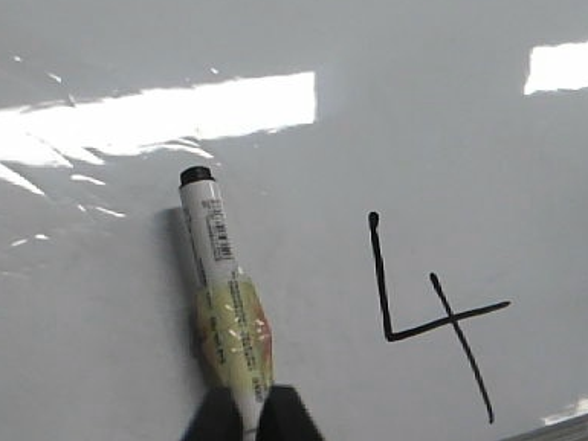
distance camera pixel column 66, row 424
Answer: 10.7 inches or so.
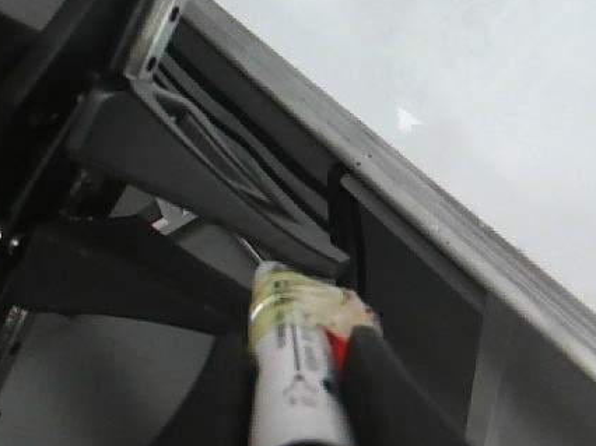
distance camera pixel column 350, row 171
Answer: 13.1 inches or so.
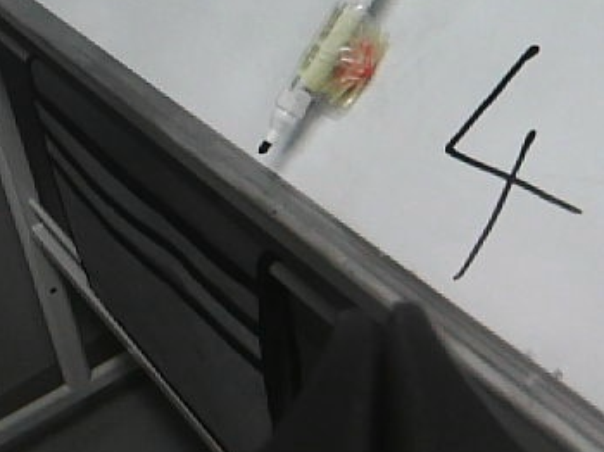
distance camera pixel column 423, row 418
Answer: 3.4 inches or so.
